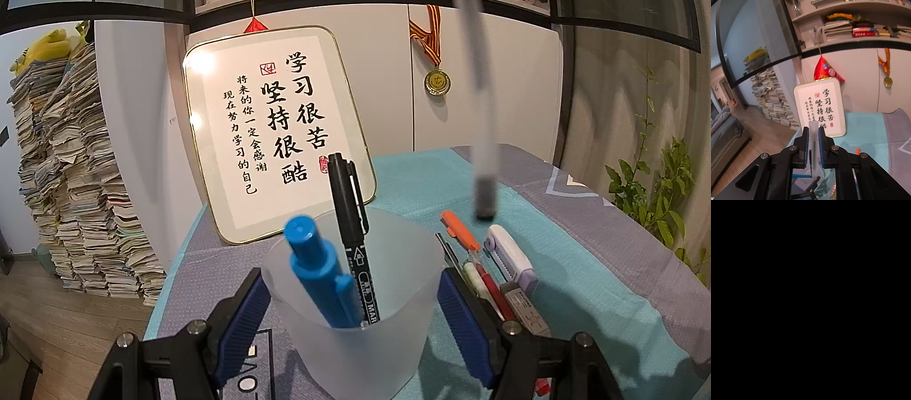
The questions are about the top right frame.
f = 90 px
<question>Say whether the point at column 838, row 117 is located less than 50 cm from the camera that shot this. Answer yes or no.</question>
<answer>yes</answer>
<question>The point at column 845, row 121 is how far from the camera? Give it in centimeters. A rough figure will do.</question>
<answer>35 cm</answer>
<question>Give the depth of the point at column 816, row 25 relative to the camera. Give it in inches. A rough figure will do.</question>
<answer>20 in</answer>
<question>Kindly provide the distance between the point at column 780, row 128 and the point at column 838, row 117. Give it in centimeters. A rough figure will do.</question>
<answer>118 cm</answer>
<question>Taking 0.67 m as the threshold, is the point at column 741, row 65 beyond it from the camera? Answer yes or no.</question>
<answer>no</answer>
